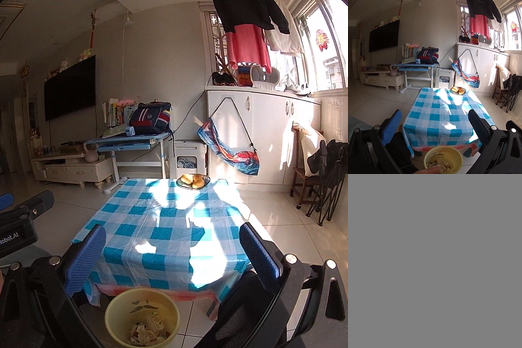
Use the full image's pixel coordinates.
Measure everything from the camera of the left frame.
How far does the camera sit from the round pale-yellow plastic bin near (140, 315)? ~0.45 m.
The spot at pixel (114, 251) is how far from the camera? ~0.36 m.
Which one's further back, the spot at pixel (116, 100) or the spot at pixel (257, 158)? The spot at pixel (116, 100).
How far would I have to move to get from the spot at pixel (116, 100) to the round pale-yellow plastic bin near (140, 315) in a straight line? ~1.92 m.
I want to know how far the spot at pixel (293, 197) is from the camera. ~1.31 m.
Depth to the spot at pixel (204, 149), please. ~1.47 m.
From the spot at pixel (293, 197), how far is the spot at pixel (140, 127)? ~1.58 m.
